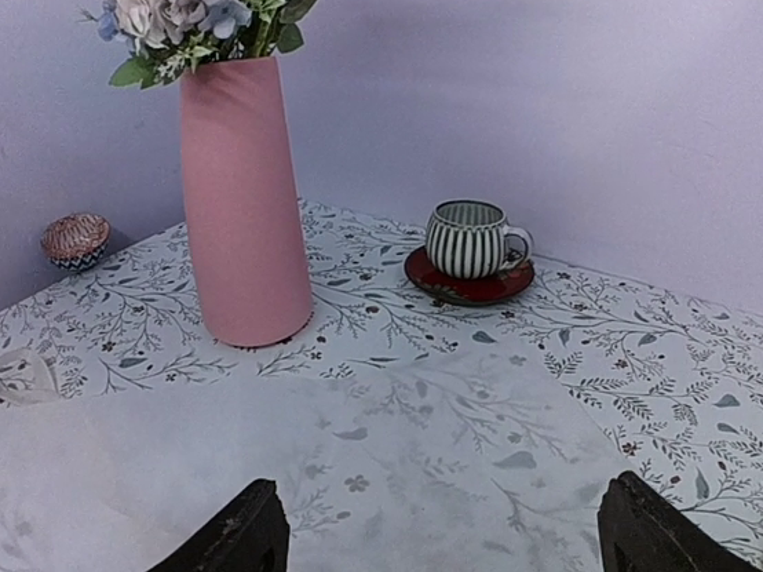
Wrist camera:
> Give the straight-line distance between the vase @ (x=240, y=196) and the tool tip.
About 34.4 cm.
